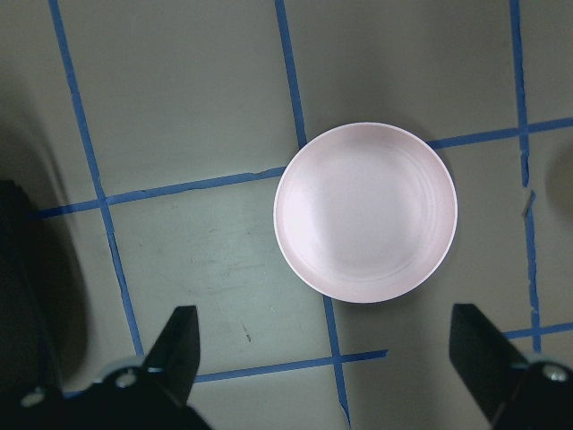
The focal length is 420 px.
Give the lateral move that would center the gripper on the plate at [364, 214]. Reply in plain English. I'd say 6.1 centimetres to the right.
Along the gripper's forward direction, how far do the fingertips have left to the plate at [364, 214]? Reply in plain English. Close to 31.5 centimetres.
